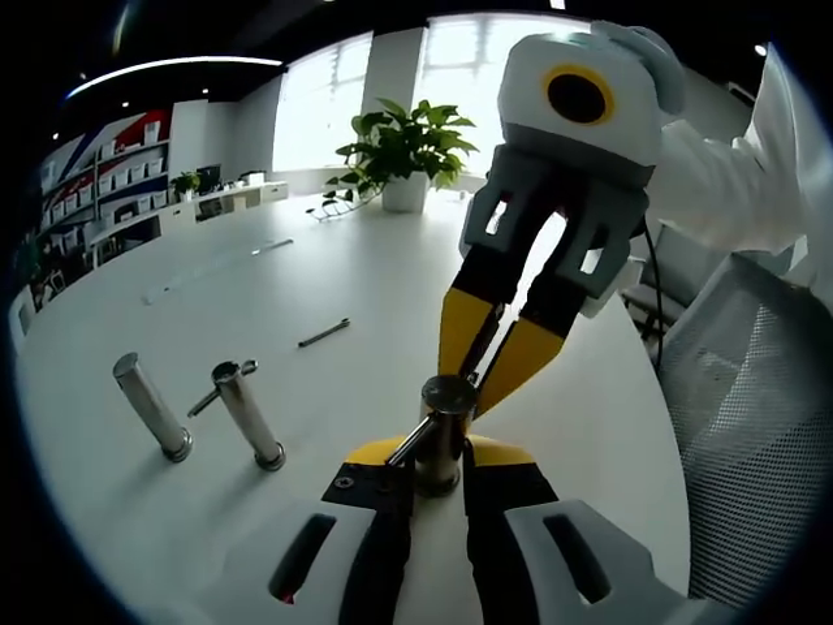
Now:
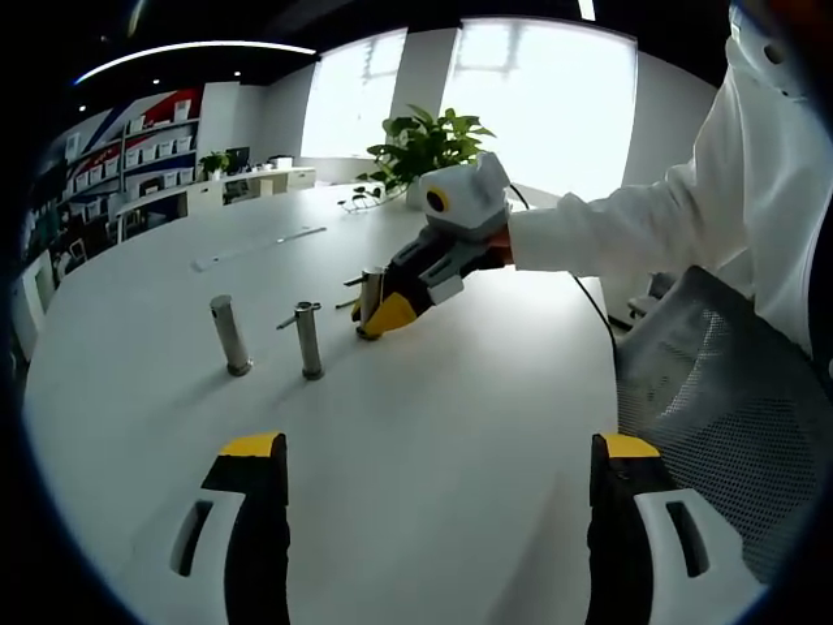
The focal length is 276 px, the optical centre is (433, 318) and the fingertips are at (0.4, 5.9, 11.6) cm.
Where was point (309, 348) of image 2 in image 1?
[251, 428]
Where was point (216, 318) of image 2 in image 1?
[123, 388]
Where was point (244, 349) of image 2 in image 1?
[173, 424]
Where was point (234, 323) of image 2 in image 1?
[149, 392]
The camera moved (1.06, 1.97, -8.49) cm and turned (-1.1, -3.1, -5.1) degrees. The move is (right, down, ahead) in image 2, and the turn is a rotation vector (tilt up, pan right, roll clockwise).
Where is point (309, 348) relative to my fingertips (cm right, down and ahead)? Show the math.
In image 1: (251, 428)
Lens distortion: too large to triangulate
Depth ≈ 18.6 cm
Right of the camera ≈ -9.1 cm
Down from the camera ≈ 2.2 cm
From the fingertips = (right, down, depth) - fingertips = (-9.1, 2.2, 18.6) - (0.4, 5.9, 11.6) = (-9.5, -3.7, 7.0) cm
Between the fingers? no
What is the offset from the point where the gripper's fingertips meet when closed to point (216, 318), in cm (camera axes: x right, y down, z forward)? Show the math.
In image 1: (123, 388)
Lens distortion: too large to triangulate
Depth ≈ 15.5 cm
Right of the camera ≈ -15.8 cm
Down from the camera ≈ 0.0 cm
From the fingertips = (right, down, depth) - fingertips = (-15.8, 0.0, 15.5) - (0.4, 5.9, 11.6) = (-16.2, -5.9, 3.9) cm
Between the fingers? no
